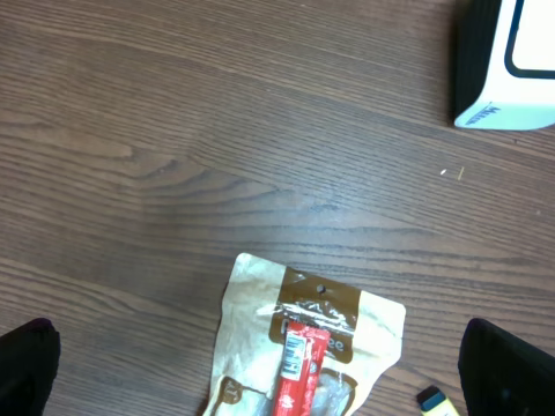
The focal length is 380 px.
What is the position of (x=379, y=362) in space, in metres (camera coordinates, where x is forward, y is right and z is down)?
(0.318, 0.085, 0.129)

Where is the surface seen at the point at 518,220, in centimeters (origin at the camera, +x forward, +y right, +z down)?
(35.1, 21.8, 1.1)

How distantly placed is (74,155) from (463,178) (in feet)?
1.143

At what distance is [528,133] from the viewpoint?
1.167 feet

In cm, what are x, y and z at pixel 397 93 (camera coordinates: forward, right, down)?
(34.7, 10.8, -10.4)

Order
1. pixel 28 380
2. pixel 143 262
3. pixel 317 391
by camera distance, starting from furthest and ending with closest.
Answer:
1. pixel 143 262
2. pixel 317 391
3. pixel 28 380

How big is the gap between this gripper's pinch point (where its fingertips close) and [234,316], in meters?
0.229

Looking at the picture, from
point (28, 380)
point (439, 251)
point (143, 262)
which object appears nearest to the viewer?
point (28, 380)

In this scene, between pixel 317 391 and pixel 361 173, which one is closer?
pixel 317 391

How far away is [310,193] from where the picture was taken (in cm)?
33.6

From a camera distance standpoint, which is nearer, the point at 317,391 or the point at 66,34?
the point at 317,391

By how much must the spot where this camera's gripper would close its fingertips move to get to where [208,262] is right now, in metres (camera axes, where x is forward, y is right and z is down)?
(0.231, -0.054, 0.014)

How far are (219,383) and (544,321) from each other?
29.4 centimetres

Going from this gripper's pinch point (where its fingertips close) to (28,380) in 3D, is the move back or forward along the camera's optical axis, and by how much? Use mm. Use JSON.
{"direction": "back", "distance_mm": 17}

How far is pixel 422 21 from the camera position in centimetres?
35.2

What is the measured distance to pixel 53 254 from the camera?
1.036 ft

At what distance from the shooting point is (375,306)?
0.332 metres

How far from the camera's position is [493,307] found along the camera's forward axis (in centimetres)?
34.6

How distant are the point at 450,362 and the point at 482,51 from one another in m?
0.286

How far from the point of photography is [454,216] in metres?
0.346

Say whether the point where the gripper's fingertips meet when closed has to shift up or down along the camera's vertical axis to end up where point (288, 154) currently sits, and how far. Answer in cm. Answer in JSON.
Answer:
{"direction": "up", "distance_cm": 8.2}

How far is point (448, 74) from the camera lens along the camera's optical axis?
352 mm

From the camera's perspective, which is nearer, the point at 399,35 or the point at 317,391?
the point at 317,391

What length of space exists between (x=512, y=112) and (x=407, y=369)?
0.232 meters

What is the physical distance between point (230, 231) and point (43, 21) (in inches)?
10.02

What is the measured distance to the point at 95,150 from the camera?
12.69 inches

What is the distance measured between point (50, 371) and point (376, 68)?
34.1 centimetres
